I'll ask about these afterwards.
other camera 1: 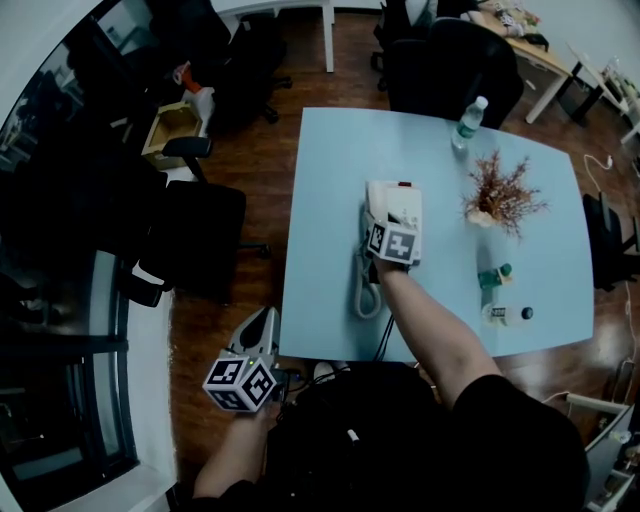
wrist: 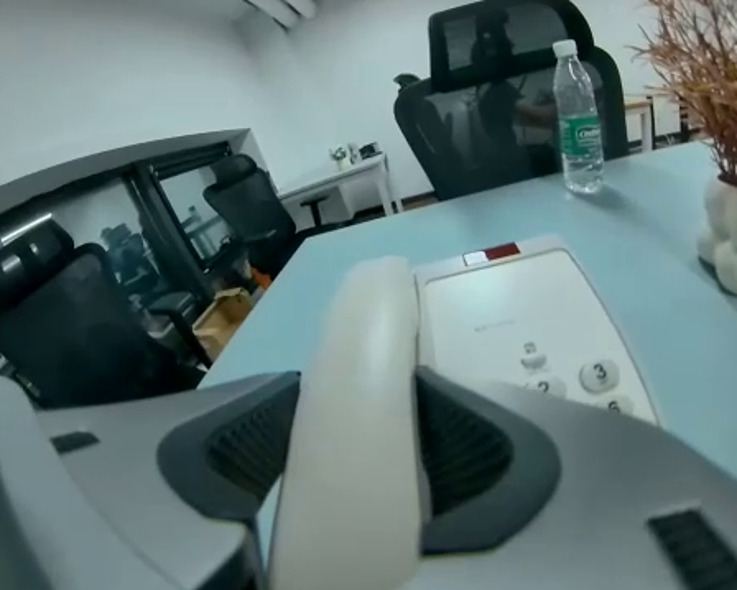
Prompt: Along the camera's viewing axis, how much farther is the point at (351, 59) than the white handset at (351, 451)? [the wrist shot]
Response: roughly 5.6 feet

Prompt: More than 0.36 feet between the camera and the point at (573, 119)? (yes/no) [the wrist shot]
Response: yes

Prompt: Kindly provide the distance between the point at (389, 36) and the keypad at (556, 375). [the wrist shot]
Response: roughly 9.7 feet

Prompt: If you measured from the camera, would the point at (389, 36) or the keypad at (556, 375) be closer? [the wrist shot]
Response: the keypad at (556, 375)

